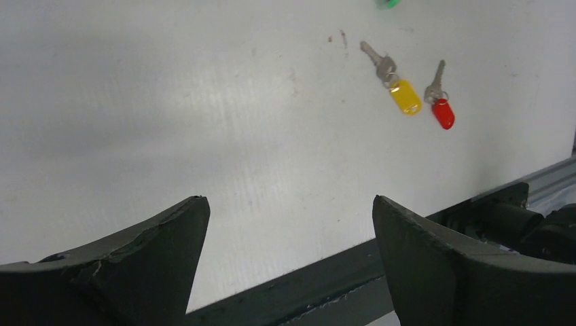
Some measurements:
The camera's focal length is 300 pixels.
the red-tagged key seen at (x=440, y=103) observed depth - 12.8 inches.
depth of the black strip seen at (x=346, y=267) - 12.8 inches.
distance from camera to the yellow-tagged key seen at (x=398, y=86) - 11.9 inches.
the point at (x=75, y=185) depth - 8.1 inches.
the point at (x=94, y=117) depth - 7.9 inches.
